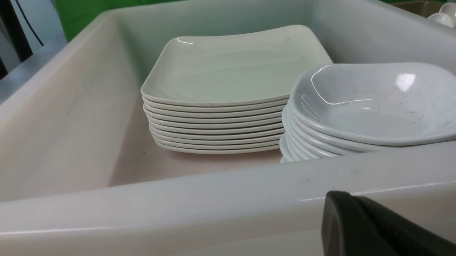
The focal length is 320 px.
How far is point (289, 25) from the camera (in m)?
0.578
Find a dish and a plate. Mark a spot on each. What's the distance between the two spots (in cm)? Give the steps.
Dish: pixel (374, 110), depth ≈ 26.5 cm
Plate: pixel (209, 68), depth ≈ 47.7 cm
Offset in the image plane ≈ 16.8 cm
Depth offset = 47.7 − 26.5 = 21.2 cm
Distance = √(offset in the image plane² + depth offset²) = √(16.8² + 21.2²) = 27.0 cm
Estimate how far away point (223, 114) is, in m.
0.346
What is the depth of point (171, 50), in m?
0.502
